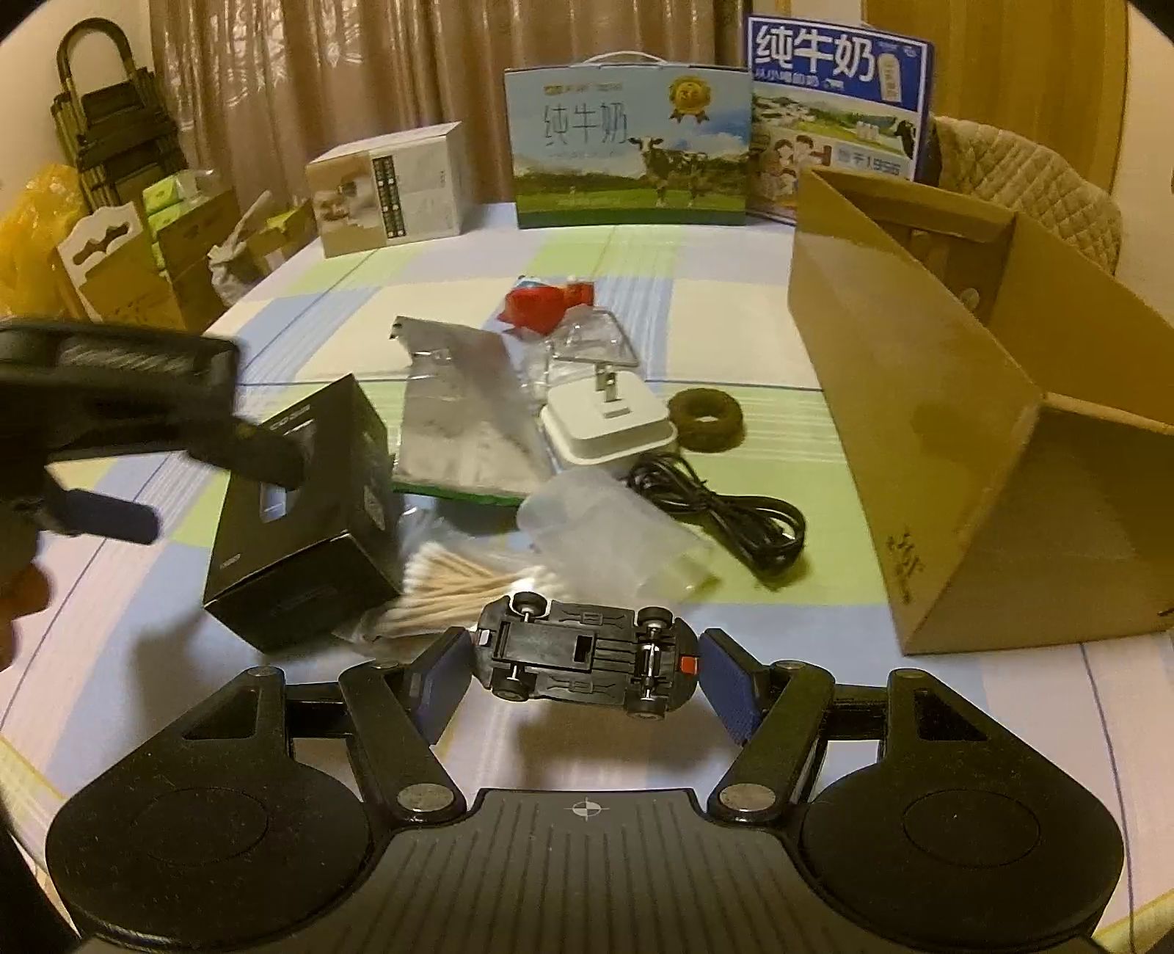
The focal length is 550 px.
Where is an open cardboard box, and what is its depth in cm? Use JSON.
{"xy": [953, 412], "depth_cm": 16.1}
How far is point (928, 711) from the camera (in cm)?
7.4
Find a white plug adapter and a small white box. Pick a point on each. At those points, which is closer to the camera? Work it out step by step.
White plug adapter: at (608, 426), depth ≈ 27.3 cm
Small white box: at (389, 190), depth ≈ 53.5 cm
Compare the depths: 27.3 < 53.5
Closer to the camera: white plug adapter
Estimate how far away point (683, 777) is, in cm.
17.5
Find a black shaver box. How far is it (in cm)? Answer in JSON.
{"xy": [307, 514], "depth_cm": 19.6}
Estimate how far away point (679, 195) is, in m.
0.552
